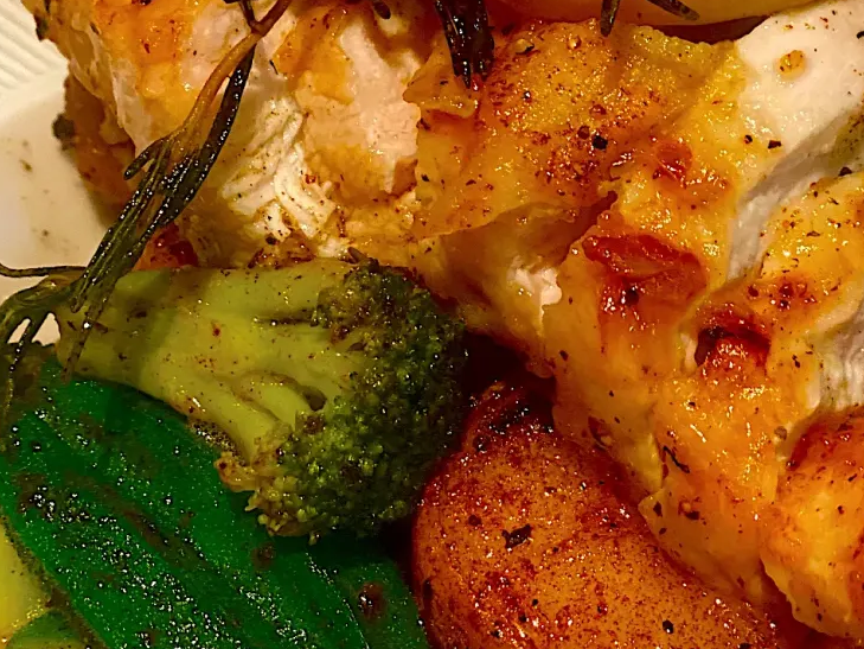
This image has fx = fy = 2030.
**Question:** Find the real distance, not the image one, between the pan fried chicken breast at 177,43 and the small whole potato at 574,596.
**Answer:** Close to 8.3 centimetres.

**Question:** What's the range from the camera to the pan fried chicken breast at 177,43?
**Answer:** 25.0 centimetres, roughly.

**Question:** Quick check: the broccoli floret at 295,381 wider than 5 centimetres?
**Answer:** no

